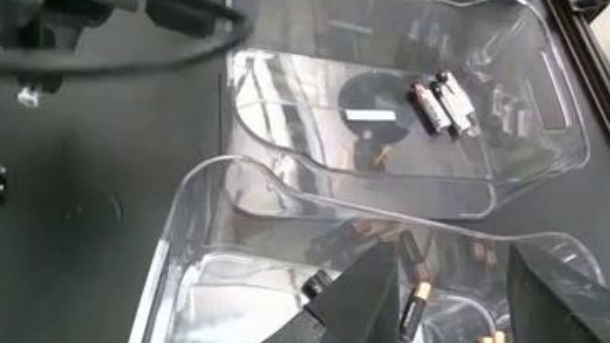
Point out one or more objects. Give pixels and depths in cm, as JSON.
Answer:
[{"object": "copper-end bin", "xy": [219, 280], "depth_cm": 35.4}]

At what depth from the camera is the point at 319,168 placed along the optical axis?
394mm

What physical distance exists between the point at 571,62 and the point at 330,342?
2.012ft

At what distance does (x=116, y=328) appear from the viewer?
33.7 centimetres

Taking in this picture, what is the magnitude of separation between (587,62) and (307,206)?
1.435 ft

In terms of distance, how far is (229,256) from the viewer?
0.361 m

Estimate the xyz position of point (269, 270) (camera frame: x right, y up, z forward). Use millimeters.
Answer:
(-22, -66, 363)

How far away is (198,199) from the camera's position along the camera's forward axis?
0.300 meters

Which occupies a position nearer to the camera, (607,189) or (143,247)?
(143,247)

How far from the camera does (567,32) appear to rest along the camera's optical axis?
59.8 centimetres

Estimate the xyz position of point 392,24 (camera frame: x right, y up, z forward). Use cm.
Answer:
(7.4, 12.5, 44.5)

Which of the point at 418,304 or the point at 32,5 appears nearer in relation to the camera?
the point at 32,5

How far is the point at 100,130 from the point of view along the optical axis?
396 millimetres

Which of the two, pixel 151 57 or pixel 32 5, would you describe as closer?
pixel 32 5

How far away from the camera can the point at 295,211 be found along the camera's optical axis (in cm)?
32.3

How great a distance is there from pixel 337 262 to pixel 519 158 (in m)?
0.180

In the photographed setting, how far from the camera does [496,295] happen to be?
1.264ft

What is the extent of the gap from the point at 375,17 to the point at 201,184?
0.756 ft
